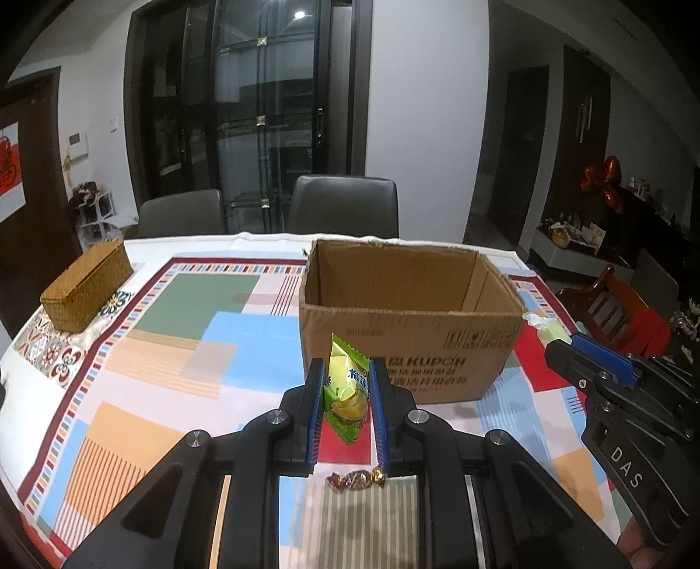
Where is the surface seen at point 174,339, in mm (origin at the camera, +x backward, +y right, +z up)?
(-380, -288, -70)

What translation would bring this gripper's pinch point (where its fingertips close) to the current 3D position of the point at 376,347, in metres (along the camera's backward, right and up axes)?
(-0.115, 0.027, -0.011)

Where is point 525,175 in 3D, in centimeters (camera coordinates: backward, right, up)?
(-217.8, 189.4, 129.3)

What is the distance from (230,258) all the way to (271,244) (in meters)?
0.115

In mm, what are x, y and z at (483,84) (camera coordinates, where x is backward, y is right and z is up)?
(-884, 674, 1051)

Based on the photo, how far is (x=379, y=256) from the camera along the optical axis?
1.143 ft

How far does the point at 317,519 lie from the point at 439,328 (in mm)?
224

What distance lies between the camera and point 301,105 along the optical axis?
1140mm

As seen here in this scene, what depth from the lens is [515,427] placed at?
0.274m

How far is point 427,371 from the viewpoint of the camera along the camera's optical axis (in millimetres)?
267

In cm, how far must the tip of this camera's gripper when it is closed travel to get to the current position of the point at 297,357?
25.7

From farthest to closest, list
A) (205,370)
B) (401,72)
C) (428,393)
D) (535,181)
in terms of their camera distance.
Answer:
(535,181) → (401,72) → (205,370) → (428,393)

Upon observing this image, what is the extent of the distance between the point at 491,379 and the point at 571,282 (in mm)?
2549

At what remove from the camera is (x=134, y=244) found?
69.5 cm

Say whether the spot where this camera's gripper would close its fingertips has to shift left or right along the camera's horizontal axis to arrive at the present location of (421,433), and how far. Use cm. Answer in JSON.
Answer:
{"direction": "right", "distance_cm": 2.2}

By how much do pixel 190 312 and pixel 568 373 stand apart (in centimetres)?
52.8

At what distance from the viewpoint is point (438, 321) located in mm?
226

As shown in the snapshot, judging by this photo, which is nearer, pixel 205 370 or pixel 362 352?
pixel 362 352

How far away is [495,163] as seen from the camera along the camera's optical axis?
9.127 ft

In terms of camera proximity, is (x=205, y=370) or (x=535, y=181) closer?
(x=205, y=370)

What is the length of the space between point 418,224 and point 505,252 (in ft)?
2.486

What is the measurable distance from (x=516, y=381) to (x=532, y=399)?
40 mm

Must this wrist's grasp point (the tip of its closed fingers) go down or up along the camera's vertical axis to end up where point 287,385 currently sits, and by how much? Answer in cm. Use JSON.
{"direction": "down", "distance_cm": 8.0}

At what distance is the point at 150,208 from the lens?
28.55 inches

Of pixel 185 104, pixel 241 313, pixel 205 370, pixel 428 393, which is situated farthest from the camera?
pixel 185 104

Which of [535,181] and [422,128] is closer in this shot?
[422,128]

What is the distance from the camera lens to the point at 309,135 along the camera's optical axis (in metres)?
1.248
